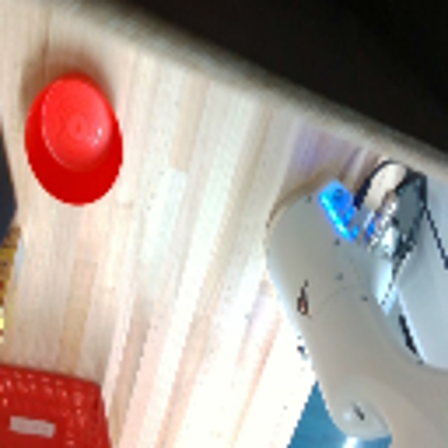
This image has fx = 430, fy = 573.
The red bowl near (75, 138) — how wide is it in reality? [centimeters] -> 11.7 cm
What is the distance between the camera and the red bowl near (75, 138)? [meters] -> 0.586 m
